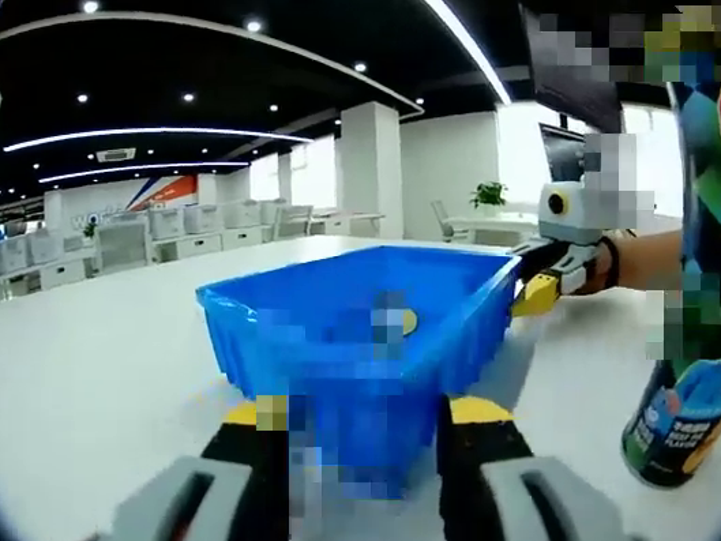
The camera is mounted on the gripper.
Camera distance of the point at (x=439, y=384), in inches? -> 4.3 in.
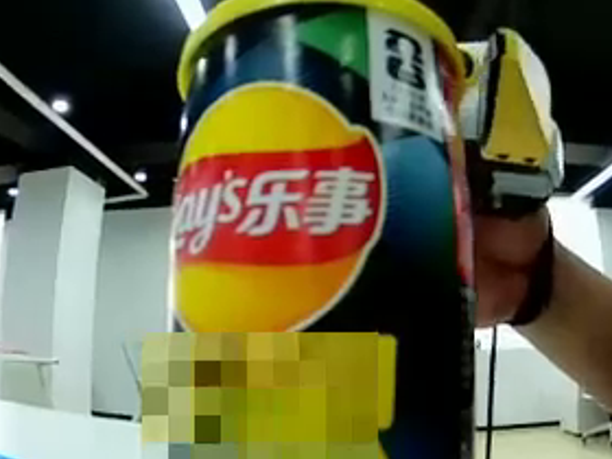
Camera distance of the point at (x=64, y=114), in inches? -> 129.3 in.
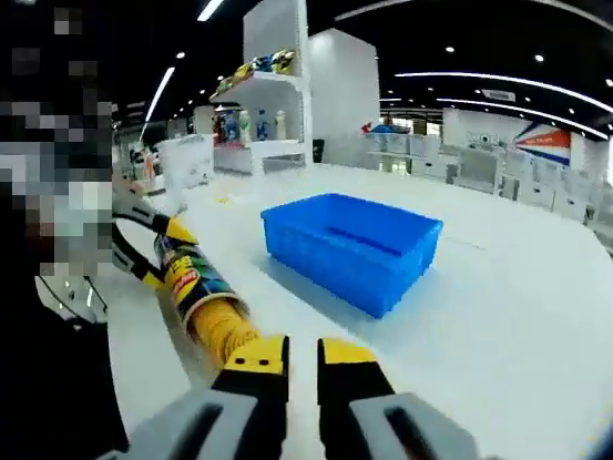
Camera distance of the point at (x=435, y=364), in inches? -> 6.7 in.
